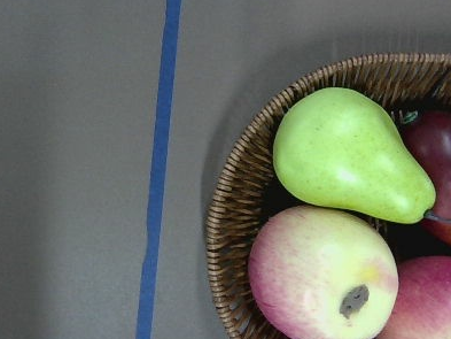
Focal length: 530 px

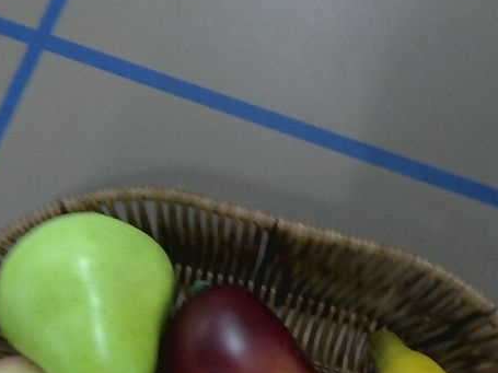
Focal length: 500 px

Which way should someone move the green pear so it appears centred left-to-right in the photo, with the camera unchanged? right
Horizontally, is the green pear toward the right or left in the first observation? right
